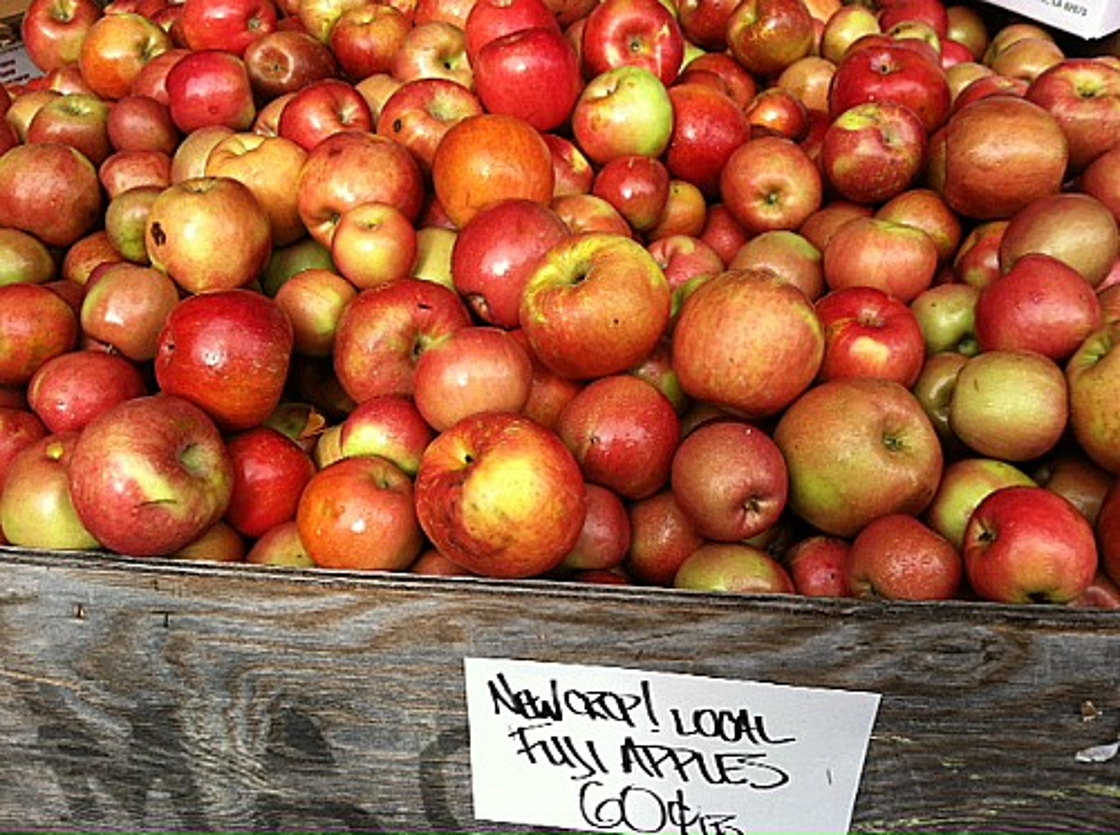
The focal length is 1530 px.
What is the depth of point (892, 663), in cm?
66.1
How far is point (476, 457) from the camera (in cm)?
70.8
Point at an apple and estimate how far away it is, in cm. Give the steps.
Pixel: (500, 495)
Edge pixels: (428, 448), (574, 545)
Span in the image = √((574 − 428)² + (545 − 448)²) = 175 px
Physical span ≈ 8.0 cm
Distance from the camera = focal length × physical span / span in the image = 1530 × 8.0 / 175 = 69.9 cm
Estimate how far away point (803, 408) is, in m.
0.76
